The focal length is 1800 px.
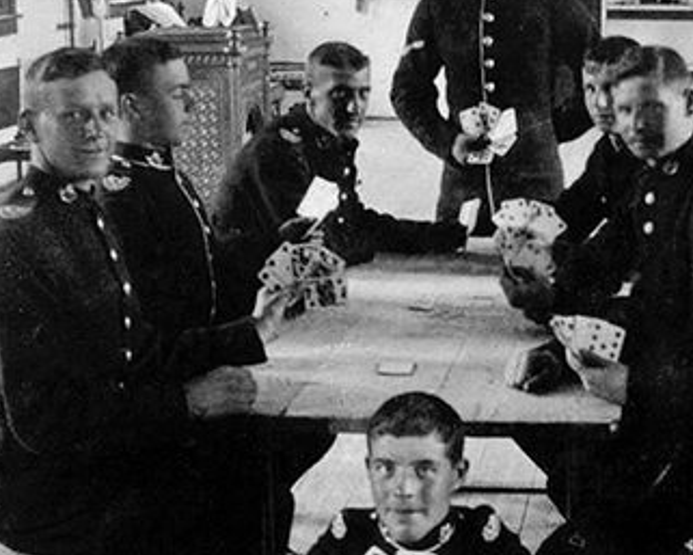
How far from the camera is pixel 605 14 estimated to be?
15.5m

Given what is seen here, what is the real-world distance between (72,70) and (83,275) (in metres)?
0.37

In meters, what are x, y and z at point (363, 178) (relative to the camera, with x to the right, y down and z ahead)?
(0.12, -0.69, 12.57)

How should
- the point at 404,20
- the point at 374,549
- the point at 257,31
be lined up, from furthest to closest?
the point at 404,20 → the point at 257,31 → the point at 374,549

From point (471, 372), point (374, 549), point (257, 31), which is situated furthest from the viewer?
point (257, 31)

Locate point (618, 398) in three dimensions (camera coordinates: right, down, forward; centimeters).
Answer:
(50, 22, 330)

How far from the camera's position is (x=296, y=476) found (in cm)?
397

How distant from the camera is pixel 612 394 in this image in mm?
3305

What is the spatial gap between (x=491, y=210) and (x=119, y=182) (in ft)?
6.14

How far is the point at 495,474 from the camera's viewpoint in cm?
558

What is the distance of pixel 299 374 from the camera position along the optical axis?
11.7 feet

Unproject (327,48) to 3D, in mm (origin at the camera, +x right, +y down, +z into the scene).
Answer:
(-49, -598, 4758)

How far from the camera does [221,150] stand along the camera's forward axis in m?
11.0

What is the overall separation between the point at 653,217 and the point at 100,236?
1176 millimetres

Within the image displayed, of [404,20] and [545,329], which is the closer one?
[545,329]

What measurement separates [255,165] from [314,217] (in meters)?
0.29

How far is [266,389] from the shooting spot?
11.3 feet

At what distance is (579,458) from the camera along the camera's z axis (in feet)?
12.0

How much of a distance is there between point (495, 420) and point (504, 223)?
39.6 inches

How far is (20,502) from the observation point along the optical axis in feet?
10.9

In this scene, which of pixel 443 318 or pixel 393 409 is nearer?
pixel 393 409

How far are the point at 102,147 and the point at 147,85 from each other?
1.80ft

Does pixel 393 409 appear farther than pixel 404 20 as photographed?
No
